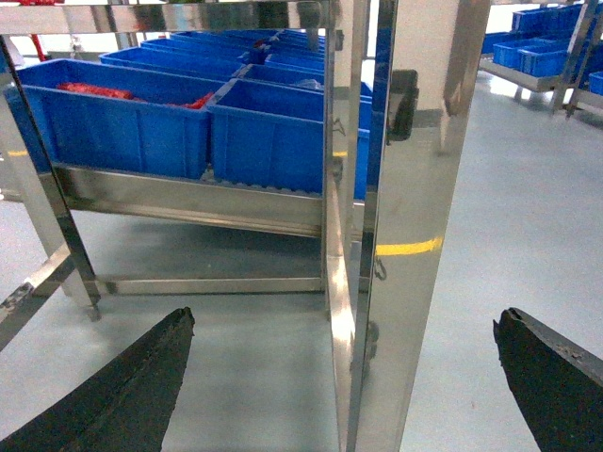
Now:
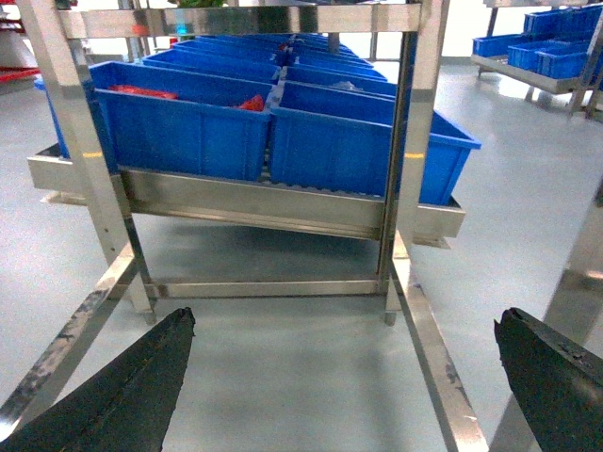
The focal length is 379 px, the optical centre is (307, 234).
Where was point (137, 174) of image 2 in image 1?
[76, 172]
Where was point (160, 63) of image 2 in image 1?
[118, 61]
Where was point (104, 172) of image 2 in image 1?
[31, 171]
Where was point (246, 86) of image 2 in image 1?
[199, 84]
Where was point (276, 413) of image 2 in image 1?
[204, 409]
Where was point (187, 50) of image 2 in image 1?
[154, 48]
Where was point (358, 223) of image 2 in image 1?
[300, 221]
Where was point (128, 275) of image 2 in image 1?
[62, 272]
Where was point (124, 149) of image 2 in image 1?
[66, 146]
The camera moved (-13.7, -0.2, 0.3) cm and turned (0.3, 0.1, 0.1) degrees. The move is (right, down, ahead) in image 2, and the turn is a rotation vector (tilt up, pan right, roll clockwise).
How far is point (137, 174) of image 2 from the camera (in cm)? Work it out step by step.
Match in image 1: (76, 172)
Lens distortion: small
Corrected for the turn = (76, 172) rotated by (-0.3, -0.1, -0.1) degrees = (75, 174)
Disparity in x = 75 − 137 = -62 px
Pixels from centre = 75 − 307 = -232 px
Depth = (focal length × move right − pixels from centre × move ahead) / disparity = (379 × (-13.7) − (-232) × 0.3) / (-62) = (-5192.3 − (-69.6)) / (-62) = -5122.7 / (-62) = 82.6 cm
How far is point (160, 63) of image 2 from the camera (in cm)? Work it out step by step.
Match in image 1: (118, 61)
Lens distortion: small
Corrected for the turn = (118, 61) rotated by (-0.3, -0.1, -0.1) degrees = (117, 64)
Disparity in x = 117 − 160 = -43 px
Pixels from centre = 117 − 307 = -190 px
Depth = (focal length × move right − pixels from centre × move ahead) / disparity = (379 × (-13.7) − (-190) × 0.3) / (-43) = (-5192.3 − (-57)) / (-43) = -5135.3 / (-43) = 119.4 cm
